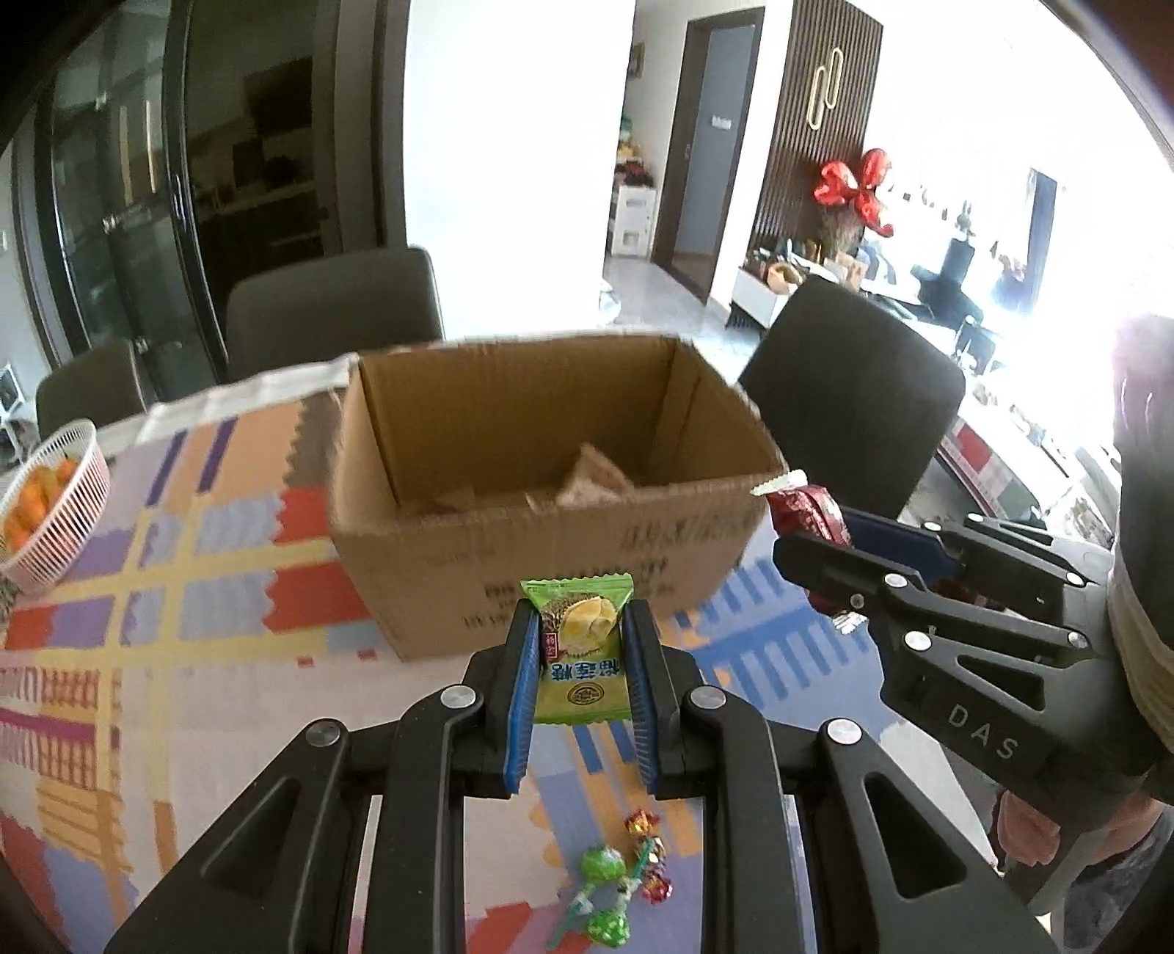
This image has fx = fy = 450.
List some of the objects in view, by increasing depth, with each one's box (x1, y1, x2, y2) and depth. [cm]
green wrapped candy: [580, 845, 627, 885], 18.7 cm
red gold wrapped candy: [624, 809, 661, 838], 21.5 cm
cardboard box: [329, 335, 785, 658], 34.2 cm
dark gray chair: [227, 247, 443, 380], 57.9 cm
dark gray chair: [740, 277, 965, 518], 63.5 cm
red balloon: [861, 148, 892, 190], 160.8 cm
red balloon: [853, 192, 894, 237], 166.5 cm
red balloon: [814, 161, 858, 207], 168.9 cm
white drawer cabinet: [609, 186, 657, 257], 291.1 cm

